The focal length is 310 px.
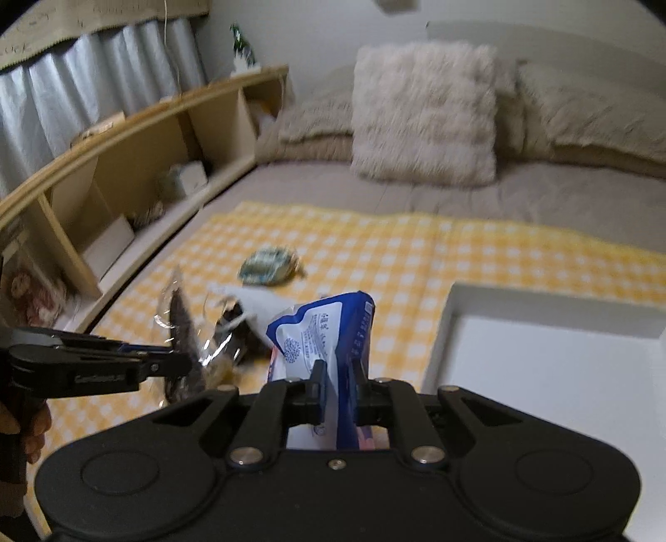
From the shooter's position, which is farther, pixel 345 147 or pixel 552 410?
pixel 345 147

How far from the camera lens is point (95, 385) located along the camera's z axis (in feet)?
0.373

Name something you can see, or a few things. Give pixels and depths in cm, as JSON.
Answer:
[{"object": "white open box", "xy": [554, 375], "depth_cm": 26.2}]

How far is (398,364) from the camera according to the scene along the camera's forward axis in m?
0.335

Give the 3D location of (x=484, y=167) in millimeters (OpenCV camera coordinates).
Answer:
(311, -261, 577)

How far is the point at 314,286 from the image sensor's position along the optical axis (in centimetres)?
46.5

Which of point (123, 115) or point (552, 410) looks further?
point (123, 115)

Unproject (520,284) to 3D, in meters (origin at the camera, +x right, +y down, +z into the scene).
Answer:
(0.246, -0.007, 0.373)

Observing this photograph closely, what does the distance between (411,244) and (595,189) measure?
51.3cm

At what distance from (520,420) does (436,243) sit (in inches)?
17.34

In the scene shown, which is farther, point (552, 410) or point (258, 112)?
point (258, 112)

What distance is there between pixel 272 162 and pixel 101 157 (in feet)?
1.758

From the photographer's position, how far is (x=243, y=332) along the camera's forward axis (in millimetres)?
344

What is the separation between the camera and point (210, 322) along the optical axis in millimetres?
429

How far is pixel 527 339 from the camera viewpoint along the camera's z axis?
12.06 inches

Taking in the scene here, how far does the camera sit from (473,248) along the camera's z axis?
17.65 inches

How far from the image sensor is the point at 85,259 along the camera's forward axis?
0.497 m

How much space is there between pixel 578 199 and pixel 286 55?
3.731 feet
